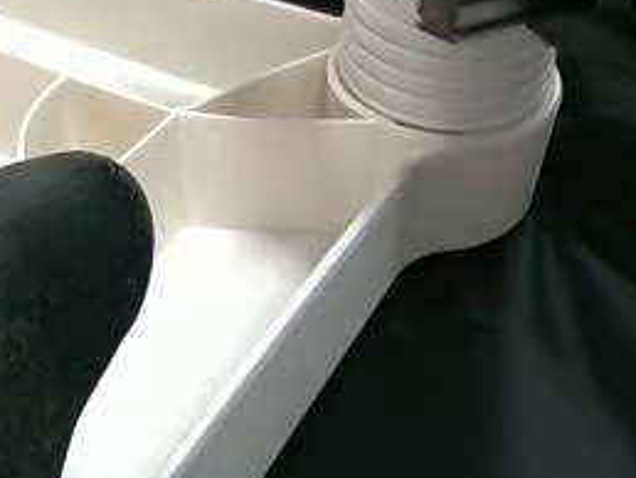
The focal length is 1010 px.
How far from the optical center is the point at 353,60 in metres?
0.198

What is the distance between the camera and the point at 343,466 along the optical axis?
0.176 meters

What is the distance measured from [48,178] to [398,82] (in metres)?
0.114

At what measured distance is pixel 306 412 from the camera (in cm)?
18.4

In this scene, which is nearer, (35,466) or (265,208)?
(35,466)

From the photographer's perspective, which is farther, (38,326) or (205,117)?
(205,117)

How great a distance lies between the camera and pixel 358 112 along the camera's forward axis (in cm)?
19.8

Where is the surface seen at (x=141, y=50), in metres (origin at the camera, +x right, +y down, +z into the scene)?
(-0.044, -0.048, 0.250)

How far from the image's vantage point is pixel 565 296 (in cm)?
20.9

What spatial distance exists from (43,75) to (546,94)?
4.16 inches

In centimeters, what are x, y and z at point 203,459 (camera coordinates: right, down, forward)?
(-1.5, 3.0, 14.0)

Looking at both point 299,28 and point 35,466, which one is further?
point 299,28

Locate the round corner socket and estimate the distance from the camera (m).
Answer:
(457, 129), 0.192 m

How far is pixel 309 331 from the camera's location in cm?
16.4

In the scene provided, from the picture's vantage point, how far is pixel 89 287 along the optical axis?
8.4 centimetres

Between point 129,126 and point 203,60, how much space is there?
1.87 inches

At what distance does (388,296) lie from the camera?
0.206 metres

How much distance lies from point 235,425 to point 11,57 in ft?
0.347
